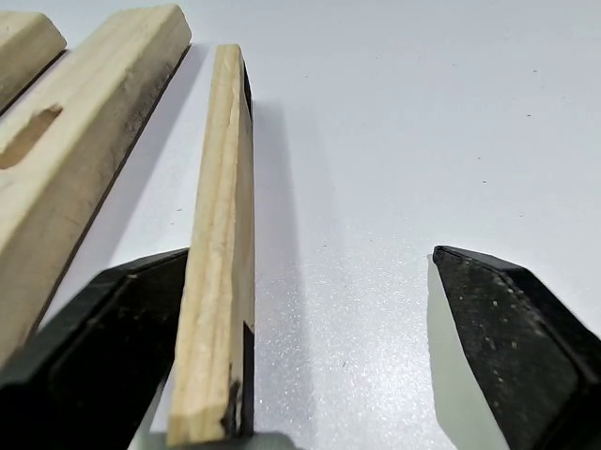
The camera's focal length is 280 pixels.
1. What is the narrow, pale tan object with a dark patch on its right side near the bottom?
A piece of wood
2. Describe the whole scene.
Several pale wooden pieces lie on a plain white surface, mostly toward the left. One of the pieces at the left has a slot cut into it. Two black gripper fingers reach in from the lower left and lower right, with a narrow strip of wood between them.
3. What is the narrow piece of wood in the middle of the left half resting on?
The narrow piece of wood is resting on a white surface.
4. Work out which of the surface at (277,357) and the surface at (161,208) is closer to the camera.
The surface at (277,357)
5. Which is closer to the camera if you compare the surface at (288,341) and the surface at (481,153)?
The surface at (288,341)
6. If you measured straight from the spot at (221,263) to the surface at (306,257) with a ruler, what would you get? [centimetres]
4.1 centimeters
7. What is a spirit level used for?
A spirit level is used to check whether a surface is perfectly horizontal or vertical.
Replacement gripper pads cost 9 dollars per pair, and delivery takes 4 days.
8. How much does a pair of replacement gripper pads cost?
9 dollars
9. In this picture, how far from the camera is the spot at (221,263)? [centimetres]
6.8 centimeters
